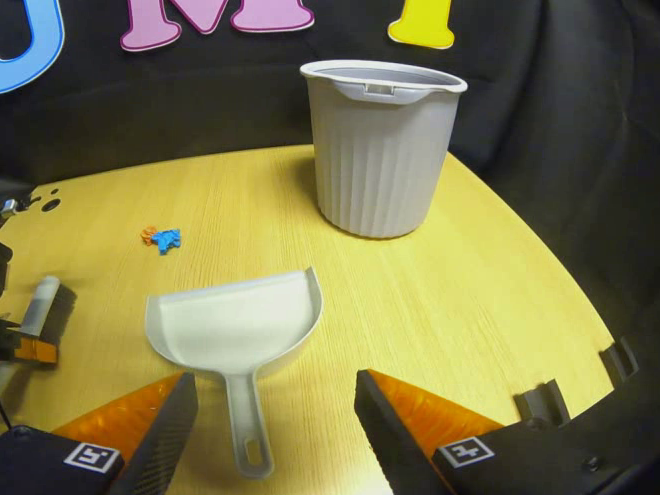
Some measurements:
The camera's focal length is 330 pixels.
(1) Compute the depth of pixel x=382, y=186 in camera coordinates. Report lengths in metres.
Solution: 0.402 metres
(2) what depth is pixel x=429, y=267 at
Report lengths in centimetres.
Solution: 44.7 centimetres
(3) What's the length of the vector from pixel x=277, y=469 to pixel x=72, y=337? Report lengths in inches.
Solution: 12.0 inches
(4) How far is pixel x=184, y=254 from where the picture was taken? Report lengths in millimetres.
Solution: 436 millimetres
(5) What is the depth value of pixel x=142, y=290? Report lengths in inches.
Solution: 14.6 inches
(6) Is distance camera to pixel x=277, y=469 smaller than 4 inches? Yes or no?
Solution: no
